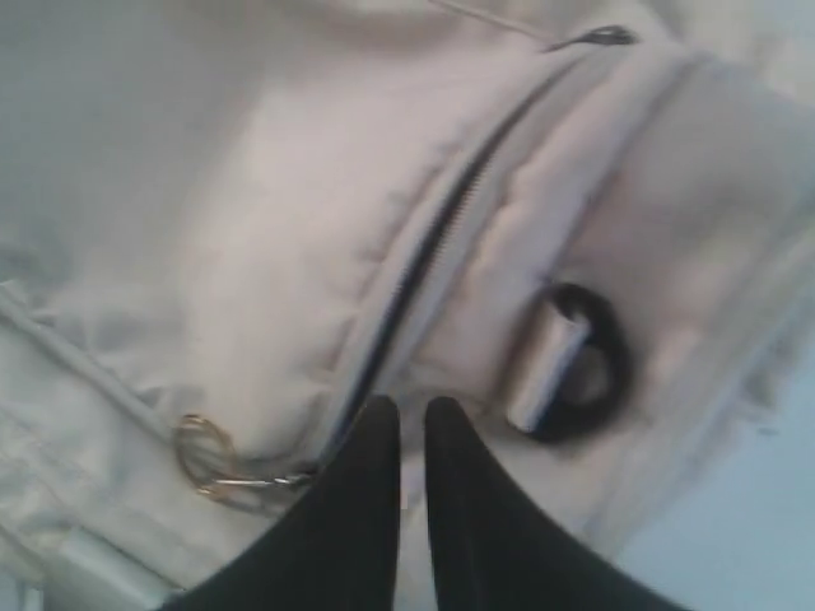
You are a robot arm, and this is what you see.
* **the bag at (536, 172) horizontal side vs hand:** right
* **up-down alignment to the bag, tool frame (cm):** up by 4.0
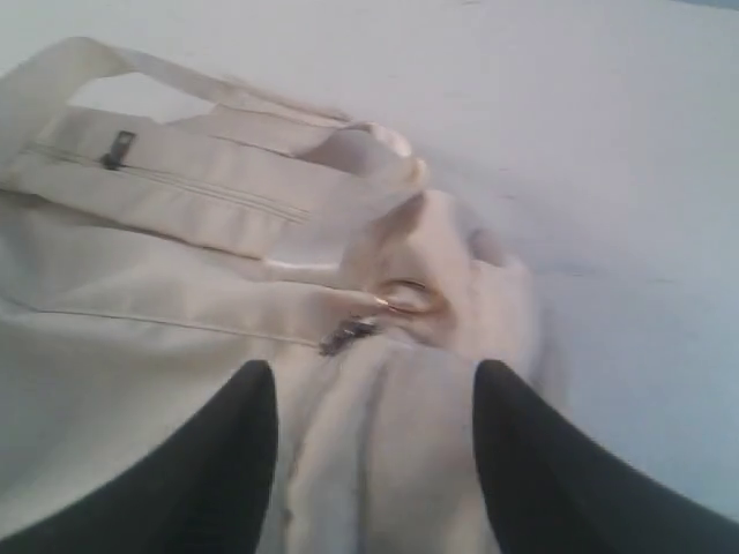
* **the bag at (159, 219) horizontal side vs hand:** left
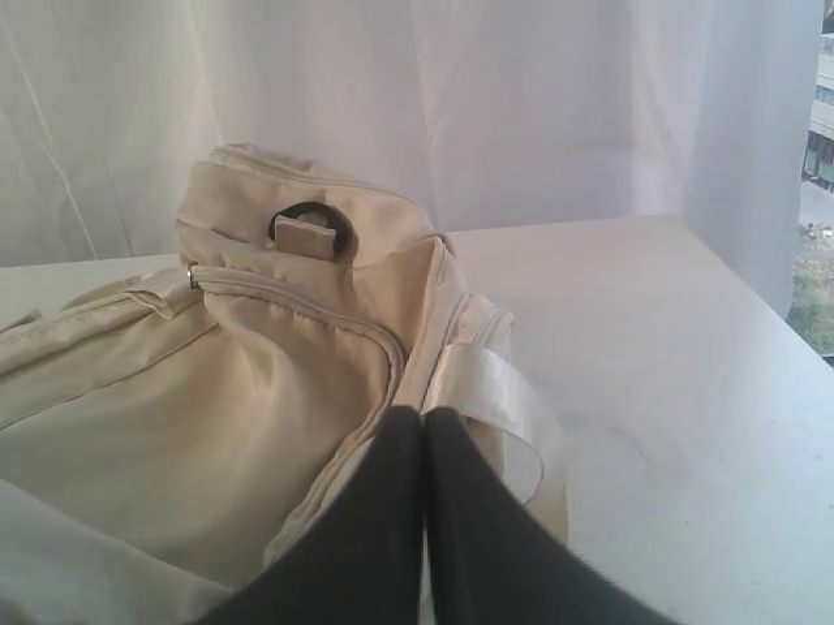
* **the bag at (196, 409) horizontal side vs hand:** left
